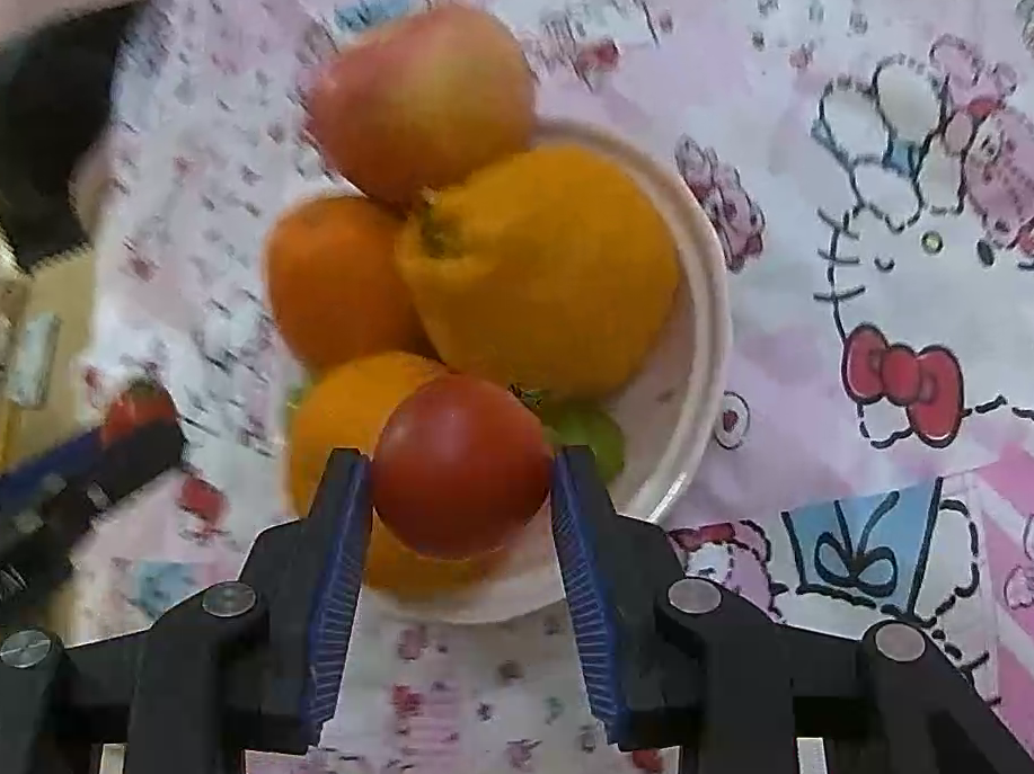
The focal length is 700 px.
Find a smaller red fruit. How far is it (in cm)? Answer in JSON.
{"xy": [460, 455], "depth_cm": 11.9}
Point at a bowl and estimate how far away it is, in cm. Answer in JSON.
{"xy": [666, 415], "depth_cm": 21.6}
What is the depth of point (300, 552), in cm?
8.8
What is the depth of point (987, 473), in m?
0.154
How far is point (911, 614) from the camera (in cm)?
15.2
